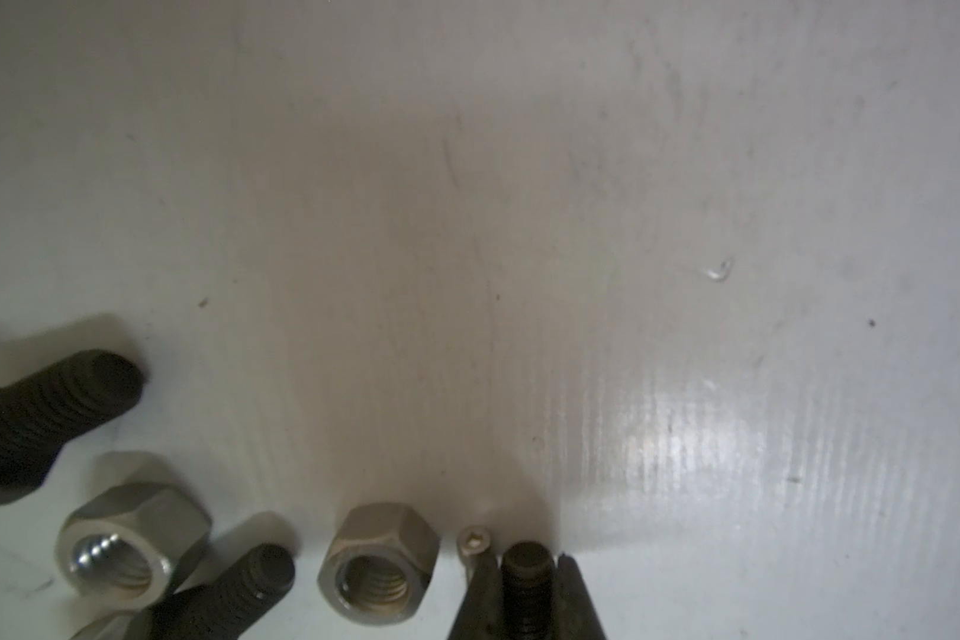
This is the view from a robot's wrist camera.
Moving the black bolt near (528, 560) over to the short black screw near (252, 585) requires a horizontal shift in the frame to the left.
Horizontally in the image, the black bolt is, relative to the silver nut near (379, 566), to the right.
